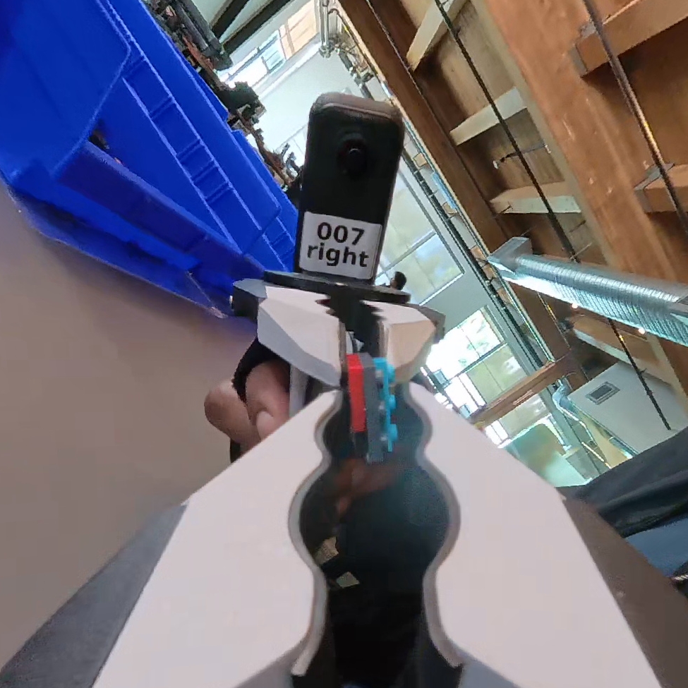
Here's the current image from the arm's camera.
distance camera to point (650, 312) (centimetres): 422
point (55, 157) depth (centimetres): 34
foreground pick, point (490, 507) vs point (556, 641): point (556, 641)
Euclidean point (650, 312)–point (111, 262) (centimetres): 455
Distance (point (556, 641), point (55, 157)) (centimetres): 36
sensor-to-point (111, 262) distance (centimetres): 40
